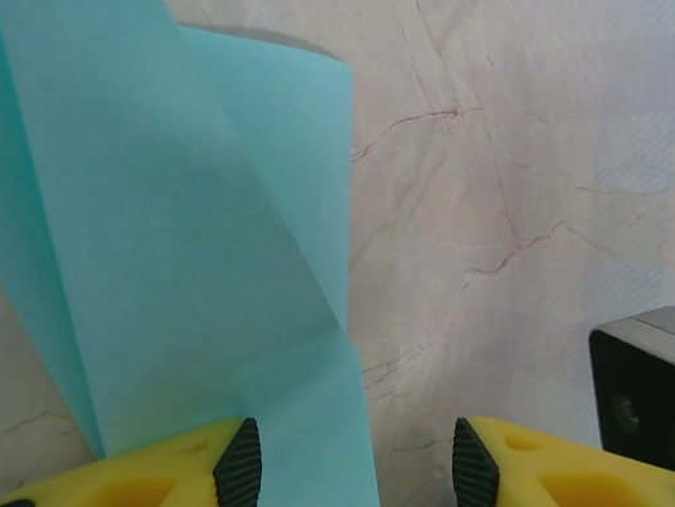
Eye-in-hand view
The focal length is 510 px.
I want to know how far the surface at x=458, y=21 is from the camera.
=> 0.131 m
I want to know how far the surface at x=356, y=506 is from the camera.
=> 0.118 m
I want to know how far the surface at x=146, y=147 is from the camera.
=> 0.072 m
I want to know how far the surface at x=510, y=319 is from the camera.
=> 0.170 m
I want to know how far the surface at x=348, y=121 is from the camera.
=> 0.107 m
